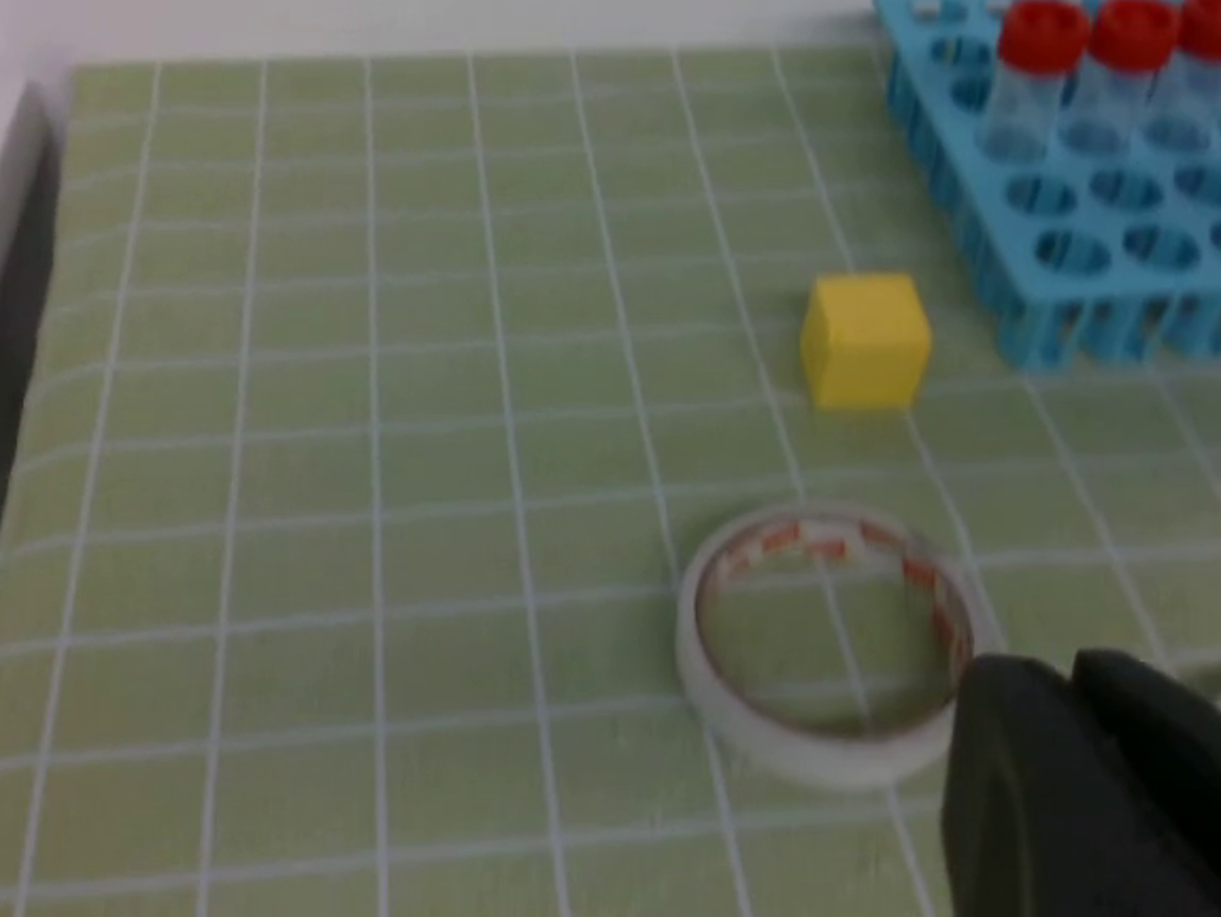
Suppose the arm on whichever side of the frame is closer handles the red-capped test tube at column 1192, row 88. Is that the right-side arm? yes
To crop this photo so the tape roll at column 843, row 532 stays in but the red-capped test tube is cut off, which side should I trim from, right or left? right
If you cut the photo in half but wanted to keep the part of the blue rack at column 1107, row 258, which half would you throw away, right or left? left
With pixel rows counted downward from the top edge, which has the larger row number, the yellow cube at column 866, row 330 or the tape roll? the tape roll
